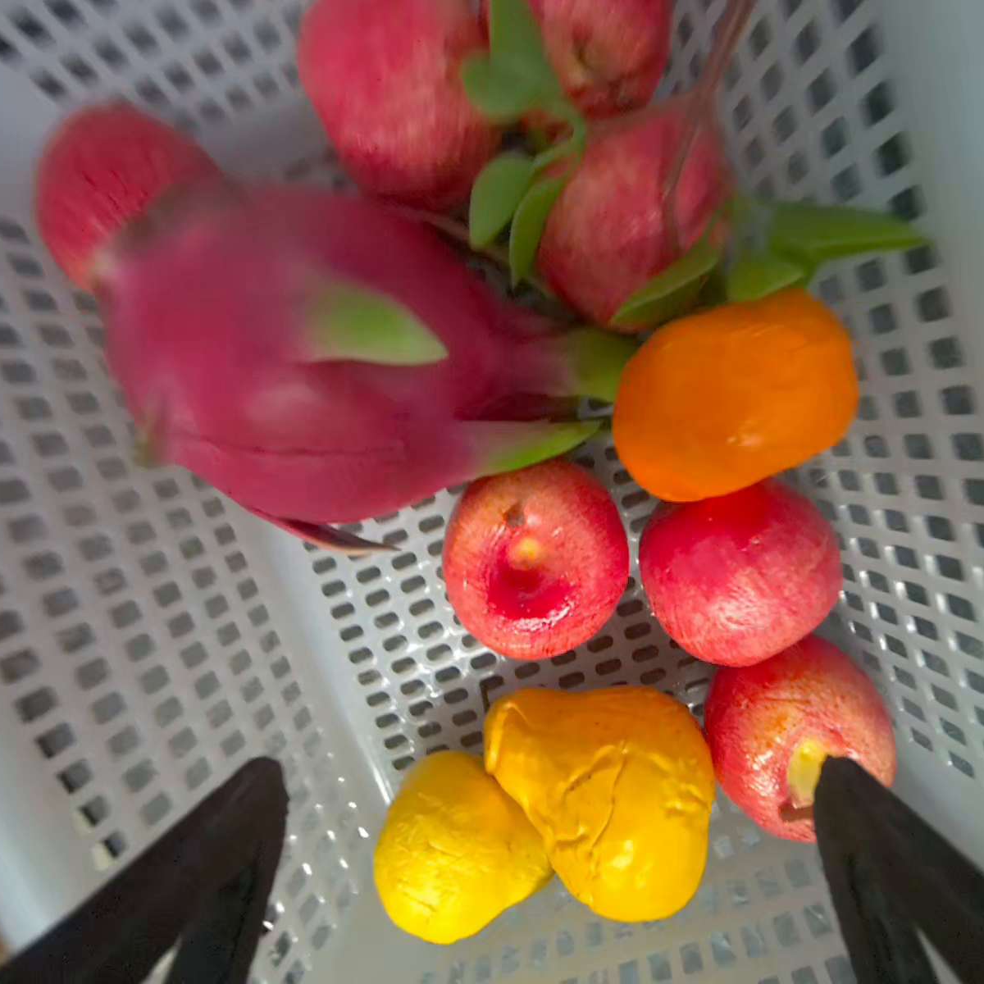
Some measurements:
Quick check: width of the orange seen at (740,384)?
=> 4 cm
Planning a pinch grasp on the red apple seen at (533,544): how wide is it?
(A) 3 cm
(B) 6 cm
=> B
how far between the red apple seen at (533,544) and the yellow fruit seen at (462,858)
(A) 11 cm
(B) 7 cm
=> A
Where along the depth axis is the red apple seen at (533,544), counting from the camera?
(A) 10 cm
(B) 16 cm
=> B
